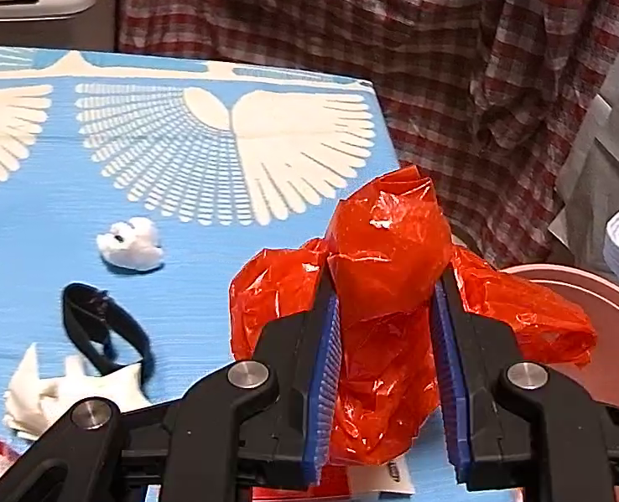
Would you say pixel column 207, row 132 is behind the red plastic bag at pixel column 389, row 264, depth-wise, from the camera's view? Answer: yes
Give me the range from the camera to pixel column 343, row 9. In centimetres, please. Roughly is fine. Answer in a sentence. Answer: From the lens, pixel column 343, row 9 is about 64 centimetres away.
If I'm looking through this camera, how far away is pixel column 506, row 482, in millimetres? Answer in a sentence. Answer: Pixel column 506, row 482 lies at roughly 68 millimetres from the camera.
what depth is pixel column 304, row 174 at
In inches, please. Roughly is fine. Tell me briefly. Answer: Pixel column 304, row 174 is at a depth of 16 inches.
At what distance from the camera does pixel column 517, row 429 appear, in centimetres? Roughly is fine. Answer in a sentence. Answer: The z-distance from the camera to pixel column 517, row 429 is 7 centimetres.
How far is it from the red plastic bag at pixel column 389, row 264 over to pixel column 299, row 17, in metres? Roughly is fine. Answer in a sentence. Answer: A string stretched from the red plastic bag at pixel column 389, row 264 to pixel column 299, row 17 would measure 0.69 metres.
